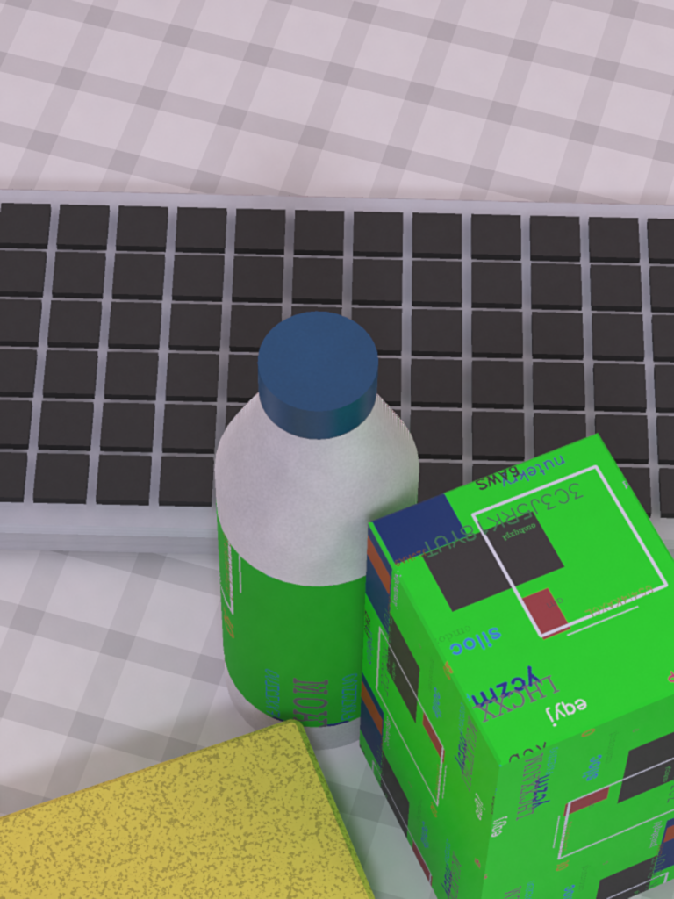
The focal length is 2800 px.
[request] Is it the bottle near (305, 524) or the spot at pixel (177, 182) that's closer to the camera?
[reply] the bottle near (305, 524)
[request] What's the depth to the spot at pixel (233, 335)?
[reply] 34.6 in
[request] How far off is the spot at pixel (627, 860) from whoever took this picture?
[reply] 30.3 in
[request] Straight-line distance, the spot at pixel (627, 860) to the bottle near (305, 524)?
[reply] 5.5 in
[request] What's the camera's distance to the spot at pixel (219, 526)?
[reply] 29.5 in
[request] How far back from the lens is the spot at pixel (620, 883)?
[reply] 30.8 in
[request] Can you tell how far the spot at pixel (43, 317) is from the camera?
[reply] 34.8 in
